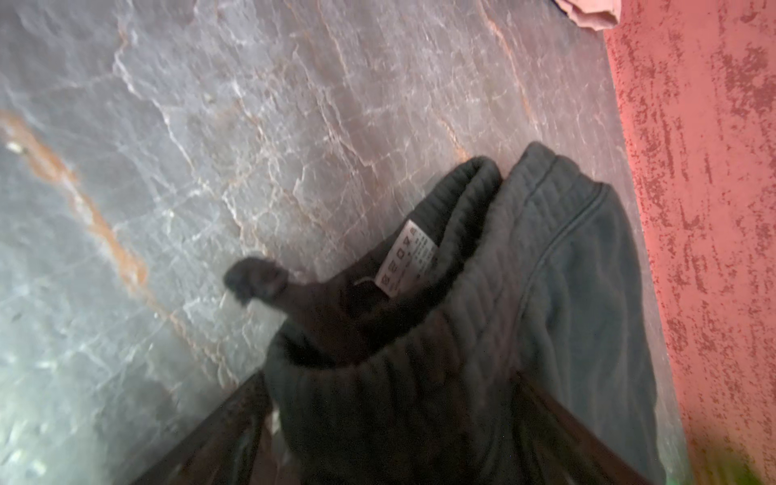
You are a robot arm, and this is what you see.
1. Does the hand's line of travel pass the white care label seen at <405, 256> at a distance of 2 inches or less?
yes
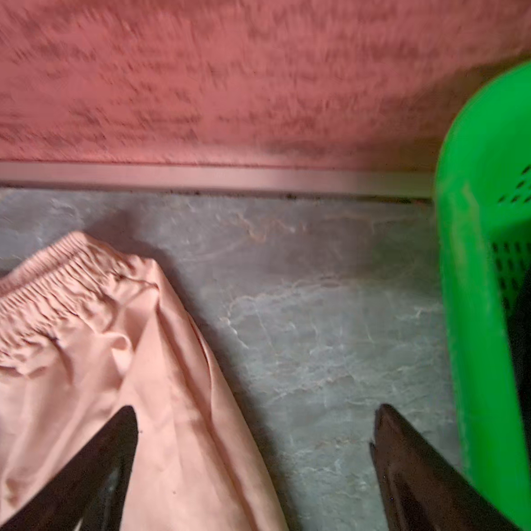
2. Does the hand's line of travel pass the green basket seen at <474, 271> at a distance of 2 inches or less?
no
